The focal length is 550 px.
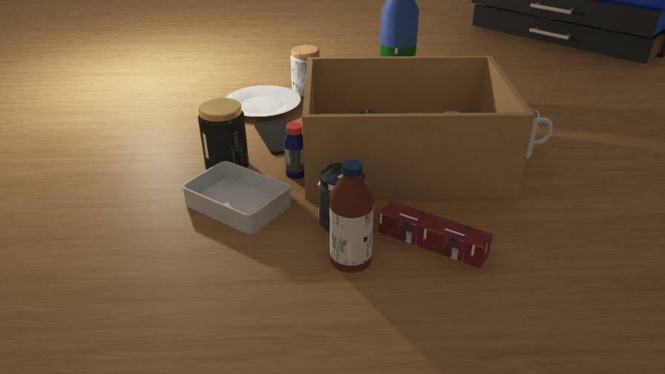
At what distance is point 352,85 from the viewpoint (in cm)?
122.7

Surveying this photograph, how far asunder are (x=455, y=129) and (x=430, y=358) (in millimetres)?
413

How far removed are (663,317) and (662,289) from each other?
0.207ft

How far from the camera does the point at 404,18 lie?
1.26 metres

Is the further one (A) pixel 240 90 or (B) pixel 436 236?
(A) pixel 240 90

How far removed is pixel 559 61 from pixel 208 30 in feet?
3.79

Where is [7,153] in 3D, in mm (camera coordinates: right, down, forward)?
(-703, -73, 1199)

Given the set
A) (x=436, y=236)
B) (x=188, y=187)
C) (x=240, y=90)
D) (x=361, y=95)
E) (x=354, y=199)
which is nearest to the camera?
(x=354, y=199)

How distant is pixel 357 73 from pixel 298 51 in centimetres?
24.3

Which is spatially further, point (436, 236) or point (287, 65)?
point (287, 65)

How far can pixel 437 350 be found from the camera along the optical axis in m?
0.74

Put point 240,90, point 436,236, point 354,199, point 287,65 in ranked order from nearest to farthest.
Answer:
point 354,199
point 436,236
point 240,90
point 287,65

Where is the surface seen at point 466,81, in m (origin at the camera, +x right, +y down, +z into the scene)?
(0.296, -0.232, 1.224)

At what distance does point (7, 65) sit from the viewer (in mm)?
1650

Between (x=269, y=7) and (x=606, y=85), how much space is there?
1280mm

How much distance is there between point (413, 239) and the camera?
0.92m

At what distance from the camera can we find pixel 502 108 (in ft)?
3.58

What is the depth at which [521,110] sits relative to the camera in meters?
0.99

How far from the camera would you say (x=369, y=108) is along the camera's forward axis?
125.7 centimetres

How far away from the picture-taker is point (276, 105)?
4.555 feet

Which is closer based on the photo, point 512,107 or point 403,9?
point 512,107

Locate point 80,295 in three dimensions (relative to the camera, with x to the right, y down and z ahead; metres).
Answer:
(-0.377, 0.163, 0.829)

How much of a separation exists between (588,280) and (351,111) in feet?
2.05
